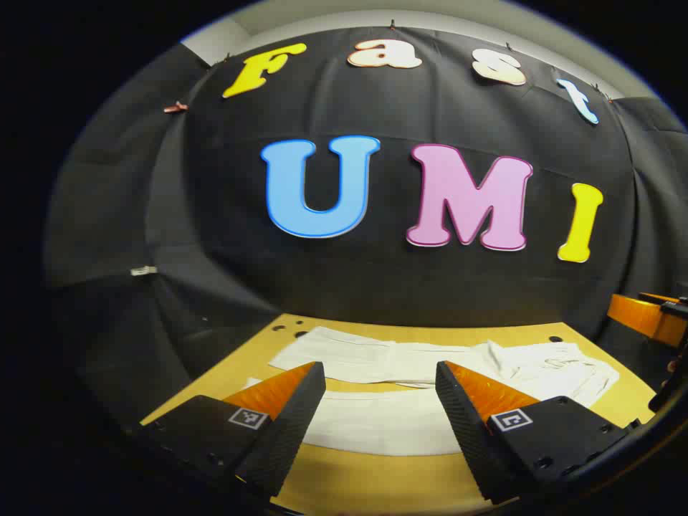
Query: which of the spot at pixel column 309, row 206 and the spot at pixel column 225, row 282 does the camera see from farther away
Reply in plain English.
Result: The more distant is the spot at pixel column 225, row 282.
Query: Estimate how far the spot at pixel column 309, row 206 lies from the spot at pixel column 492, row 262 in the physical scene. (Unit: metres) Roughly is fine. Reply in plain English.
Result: Just about 0.54m.
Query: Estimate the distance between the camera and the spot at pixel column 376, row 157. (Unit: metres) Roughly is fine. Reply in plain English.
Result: I'd estimate 0.53m.
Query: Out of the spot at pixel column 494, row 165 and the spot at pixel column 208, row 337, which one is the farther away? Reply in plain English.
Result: The more distant is the spot at pixel column 208, row 337.
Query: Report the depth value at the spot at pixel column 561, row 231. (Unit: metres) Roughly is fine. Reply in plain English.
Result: The camera is 0.47m from the spot at pixel column 561, row 231.
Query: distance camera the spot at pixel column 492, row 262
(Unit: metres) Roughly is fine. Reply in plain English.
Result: Approximately 0.55m.
